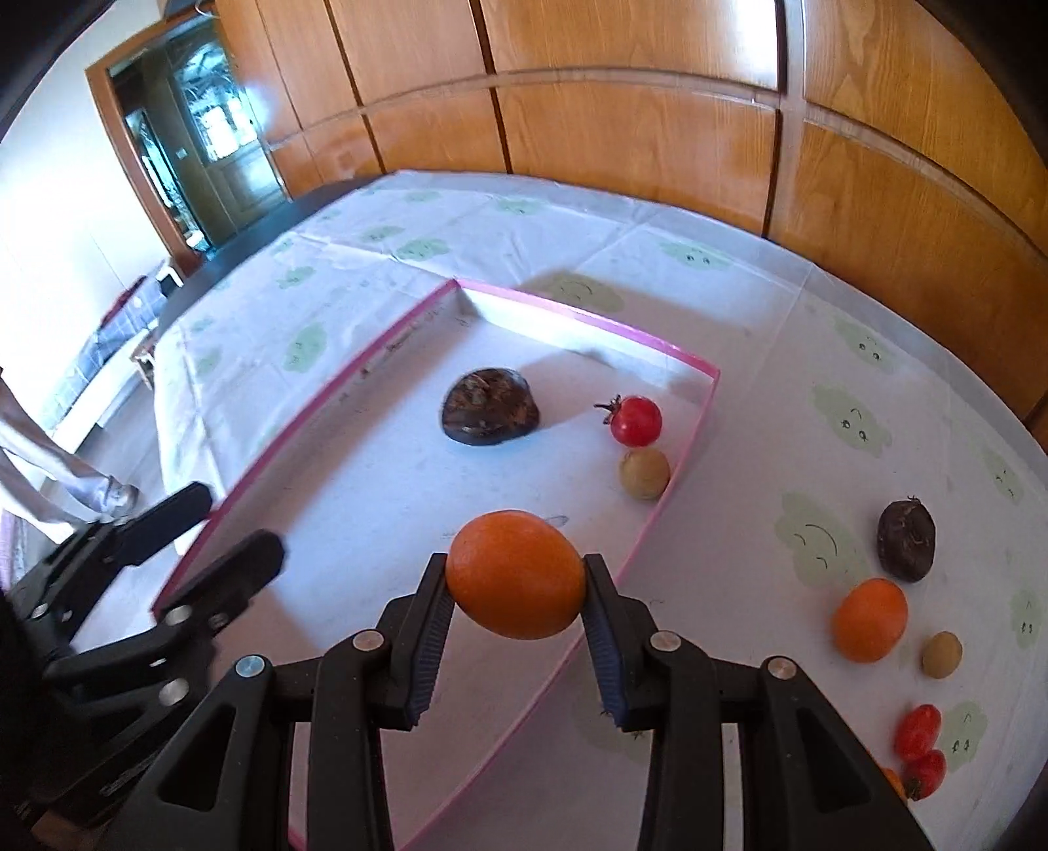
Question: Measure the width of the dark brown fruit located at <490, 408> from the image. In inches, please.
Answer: 1.9 in

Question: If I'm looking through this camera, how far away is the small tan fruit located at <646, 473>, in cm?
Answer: 17.1 cm

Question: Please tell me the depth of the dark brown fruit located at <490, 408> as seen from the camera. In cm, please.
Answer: 19.3 cm

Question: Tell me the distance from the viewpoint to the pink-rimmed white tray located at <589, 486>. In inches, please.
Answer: 7.5 in

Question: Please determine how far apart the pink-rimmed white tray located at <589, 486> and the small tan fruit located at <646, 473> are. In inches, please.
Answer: 1.2 in

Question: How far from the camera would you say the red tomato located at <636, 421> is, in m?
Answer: 0.184 m

